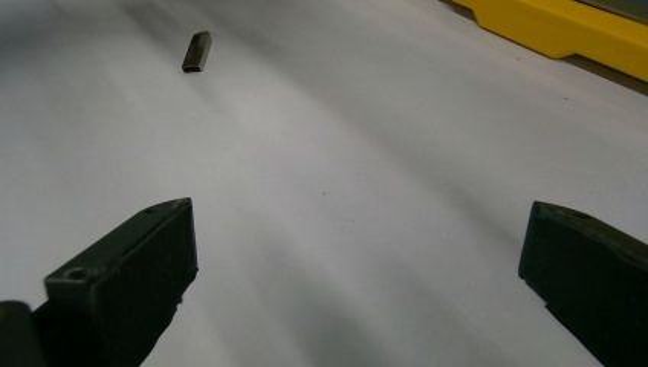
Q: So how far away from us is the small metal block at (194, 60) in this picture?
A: around 21.5 centimetres
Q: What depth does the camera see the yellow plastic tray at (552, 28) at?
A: around 17.8 centimetres
